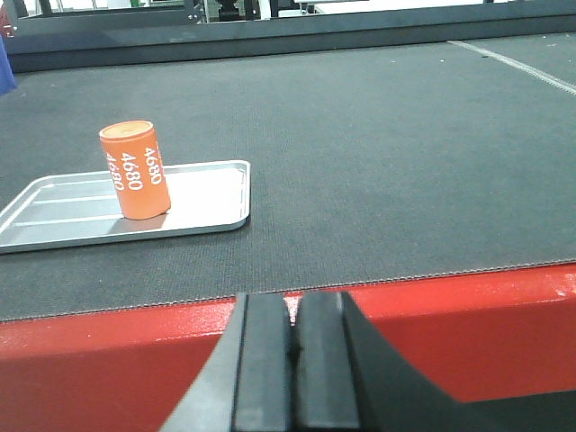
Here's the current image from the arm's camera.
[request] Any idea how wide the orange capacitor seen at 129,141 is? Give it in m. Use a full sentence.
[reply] The true width of the orange capacitor seen at 129,141 is 0.044 m.
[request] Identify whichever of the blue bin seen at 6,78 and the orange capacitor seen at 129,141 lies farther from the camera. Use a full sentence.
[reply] Of the blue bin seen at 6,78 and the orange capacitor seen at 129,141, the more distant from the viewpoint is the blue bin.
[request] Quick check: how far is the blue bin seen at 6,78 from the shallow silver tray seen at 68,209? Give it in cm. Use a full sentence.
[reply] The shallow silver tray seen at 68,209 lies at a distance from the blue bin seen at 6,78 of about 61.1 cm.
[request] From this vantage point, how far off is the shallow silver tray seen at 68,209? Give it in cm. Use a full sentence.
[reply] The camera sees the shallow silver tray seen at 68,209 at a depth of 44.2 cm.
